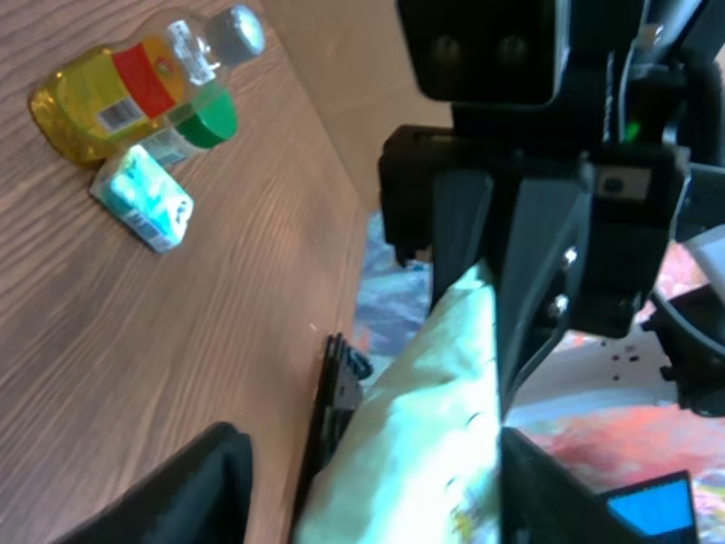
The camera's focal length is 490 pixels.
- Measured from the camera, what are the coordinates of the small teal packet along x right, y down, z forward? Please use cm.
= (-16.9, -6.2, 36.4)
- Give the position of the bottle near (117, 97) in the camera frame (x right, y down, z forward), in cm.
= (-16.0, -11.3, 31.4)
